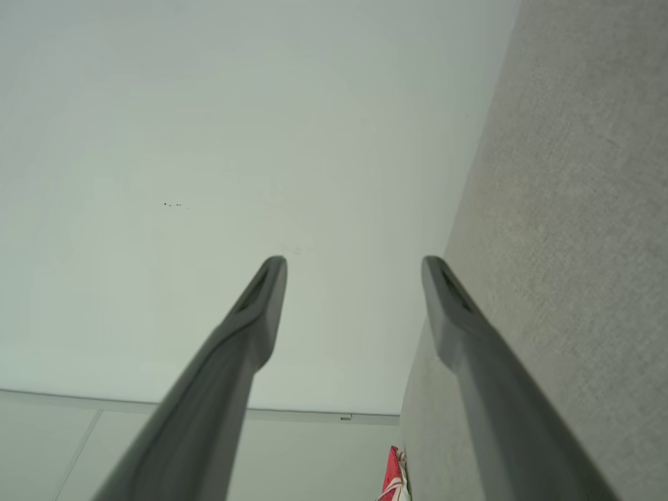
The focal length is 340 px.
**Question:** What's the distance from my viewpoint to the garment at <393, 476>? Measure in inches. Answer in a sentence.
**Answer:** The camera's distance to the garment at <393, 476> comes out to 23.1 in.

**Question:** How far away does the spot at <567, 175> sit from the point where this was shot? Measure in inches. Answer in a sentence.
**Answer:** Relative to the camera, the spot at <567, 175> sits at a depth of 8.2 in.

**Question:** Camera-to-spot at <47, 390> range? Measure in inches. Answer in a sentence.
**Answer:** The z-distance from the camera to the spot at <47, 390> is 45.7 in.

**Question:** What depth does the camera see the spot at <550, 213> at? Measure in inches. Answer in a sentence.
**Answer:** Measured from the camera, the spot at <550, 213> is 8.8 in away.

